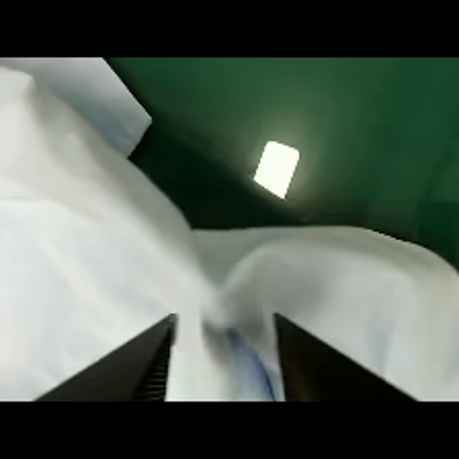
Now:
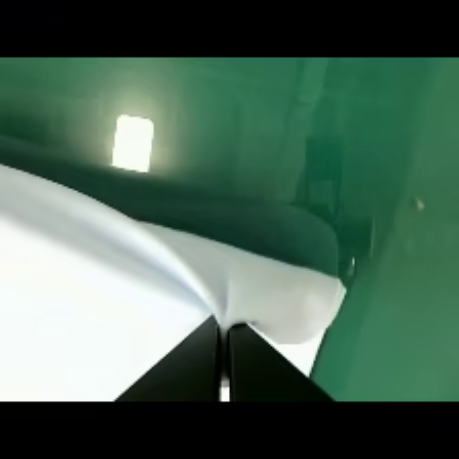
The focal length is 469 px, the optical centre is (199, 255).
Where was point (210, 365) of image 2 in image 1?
on the gripper
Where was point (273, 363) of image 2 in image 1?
on the gripper
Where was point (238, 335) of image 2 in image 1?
on the gripper
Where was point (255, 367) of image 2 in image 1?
on the gripper
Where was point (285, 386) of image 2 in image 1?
on the gripper
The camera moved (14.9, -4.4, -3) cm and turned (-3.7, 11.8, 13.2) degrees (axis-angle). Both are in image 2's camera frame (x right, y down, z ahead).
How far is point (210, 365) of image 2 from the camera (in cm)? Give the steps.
In image 1: it moves with the camera, so can't triangulate
Depth ≈ 12.0 cm
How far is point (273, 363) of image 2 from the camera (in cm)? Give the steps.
In image 1: it moves with the camera, so can't triangulate
Depth ≈ 12.4 cm
